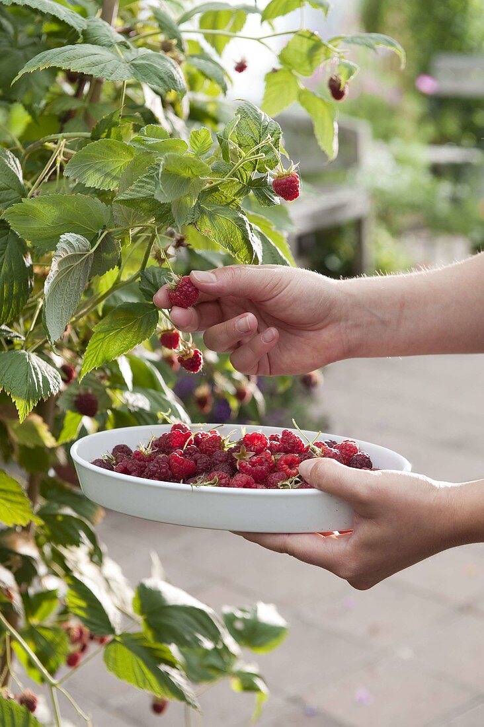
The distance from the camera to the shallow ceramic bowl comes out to 1.23 metres.
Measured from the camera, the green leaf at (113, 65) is 1.28 metres away.
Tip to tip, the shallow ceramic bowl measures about 0.29 metres.
